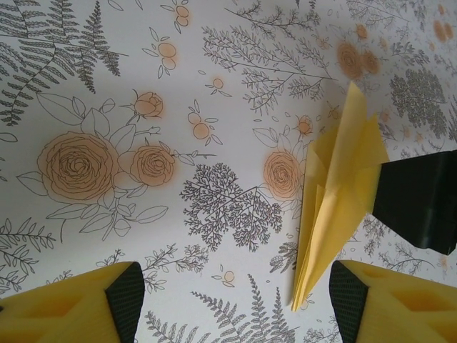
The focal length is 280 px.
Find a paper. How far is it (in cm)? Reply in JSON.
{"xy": [345, 158], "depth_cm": 24.7}
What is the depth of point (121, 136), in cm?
16.9
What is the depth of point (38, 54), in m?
0.153
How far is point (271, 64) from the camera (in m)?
0.245
